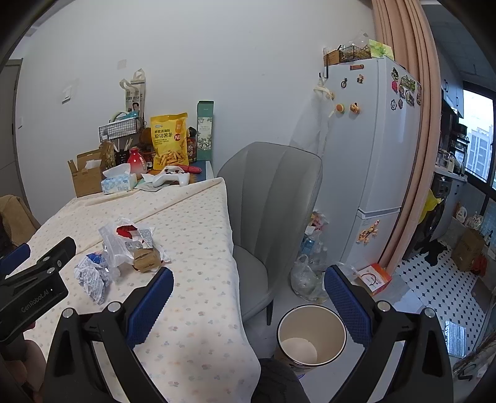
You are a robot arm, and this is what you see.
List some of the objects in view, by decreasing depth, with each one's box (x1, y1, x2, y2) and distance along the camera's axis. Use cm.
- clear plastic bag: [290, 255, 328, 303], 105.8 cm
- clear plastic bag: [331, 262, 359, 284], 97.0 cm
- green tall box: [197, 101, 214, 161], 94.5 cm
- yellow snack bag: [150, 113, 189, 170], 83.9 cm
- white refrigerator: [316, 57, 422, 269], 81.1 cm
- red vase: [127, 147, 147, 174], 74.6 cm
- gray chair: [218, 142, 322, 325], 72.7 cm
- white game controller: [152, 166, 190, 187], 71.0 cm
- white trash bin: [274, 304, 347, 375], 66.4 cm
- tissue pack: [101, 174, 137, 194], 62.0 cm
- small brown cardboard piece: [133, 248, 161, 272], 29.9 cm
- clear plastic bag: [99, 217, 135, 280], 27.0 cm
- crumpled plastic wrapper: [74, 254, 112, 305], 23.4 cm

